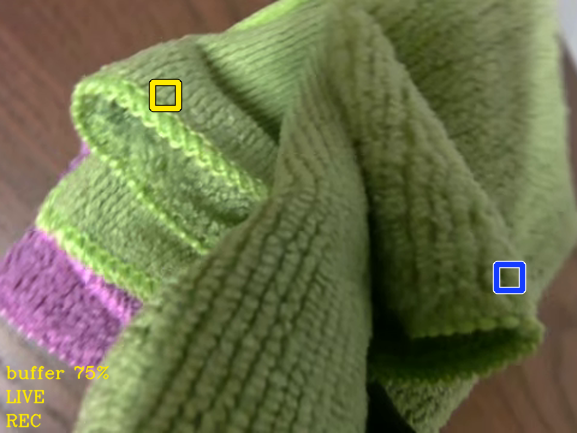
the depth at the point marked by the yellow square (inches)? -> 3.4 in
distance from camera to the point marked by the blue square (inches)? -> 2.4 in
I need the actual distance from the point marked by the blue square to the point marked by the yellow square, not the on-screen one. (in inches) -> 3.0 in
